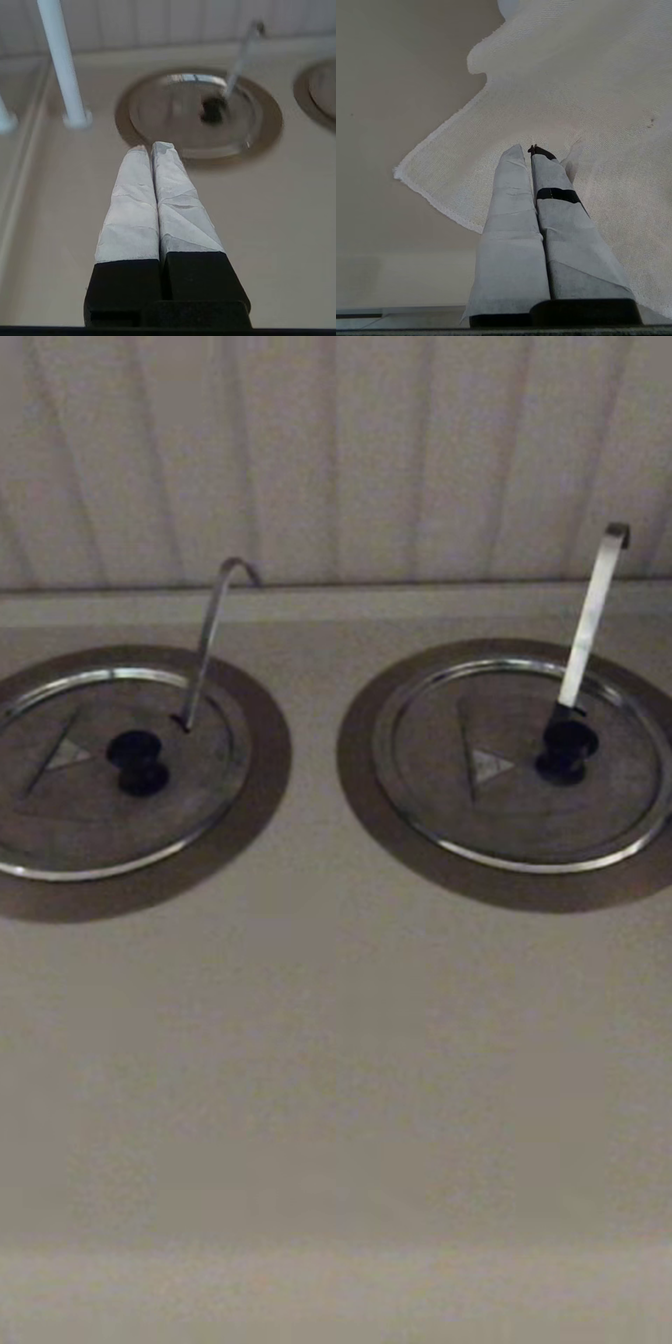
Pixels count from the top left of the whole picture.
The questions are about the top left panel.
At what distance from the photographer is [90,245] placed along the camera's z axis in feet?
1.311

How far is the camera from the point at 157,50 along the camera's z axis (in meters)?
0.726

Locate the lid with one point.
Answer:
[169, 115]

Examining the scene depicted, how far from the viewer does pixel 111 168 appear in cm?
49.5

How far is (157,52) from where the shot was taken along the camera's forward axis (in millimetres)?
727

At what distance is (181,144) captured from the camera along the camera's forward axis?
54.4 cm

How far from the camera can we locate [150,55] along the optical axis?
72.6 cm
